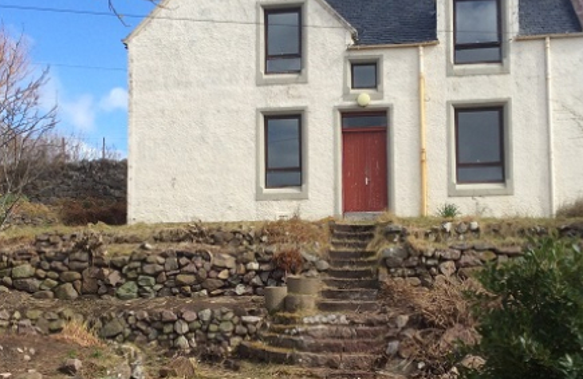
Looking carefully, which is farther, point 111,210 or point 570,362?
point 111,210

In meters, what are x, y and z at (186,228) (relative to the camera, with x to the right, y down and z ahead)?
(-2.10, 0.78, 14.32)

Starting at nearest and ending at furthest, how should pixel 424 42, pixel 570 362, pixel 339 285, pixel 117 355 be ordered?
pixel 570 362
pixel 117 355
pixel 339 285
pixel 424 42

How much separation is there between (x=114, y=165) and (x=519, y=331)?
1768 cm

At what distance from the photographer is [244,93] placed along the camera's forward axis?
16.5 meters

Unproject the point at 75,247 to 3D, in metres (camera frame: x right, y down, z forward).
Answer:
(-4.01, 1.07, 13.24)

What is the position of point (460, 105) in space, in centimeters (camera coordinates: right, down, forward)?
(378, -190, 1614)

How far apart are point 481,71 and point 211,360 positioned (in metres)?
9.09

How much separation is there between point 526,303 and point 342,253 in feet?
29.1

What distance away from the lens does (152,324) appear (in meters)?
11.7

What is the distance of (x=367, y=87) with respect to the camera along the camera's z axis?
16.4 m

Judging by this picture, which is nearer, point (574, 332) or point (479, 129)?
point (574, 332)

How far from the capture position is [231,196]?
16398 millimetres

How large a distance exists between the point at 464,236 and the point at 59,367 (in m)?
7.83

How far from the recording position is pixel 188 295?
12.9 m

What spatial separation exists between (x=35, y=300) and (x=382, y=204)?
7707mm

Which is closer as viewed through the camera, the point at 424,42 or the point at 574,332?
the point at 574,332

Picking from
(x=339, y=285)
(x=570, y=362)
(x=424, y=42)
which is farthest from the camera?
(x=424, y=42)

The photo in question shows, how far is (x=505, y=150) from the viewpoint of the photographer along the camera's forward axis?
52.3 feet

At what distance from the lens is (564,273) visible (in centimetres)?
460

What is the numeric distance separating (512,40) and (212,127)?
7.02 m

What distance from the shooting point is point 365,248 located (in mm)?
13761

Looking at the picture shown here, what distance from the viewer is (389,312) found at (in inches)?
442
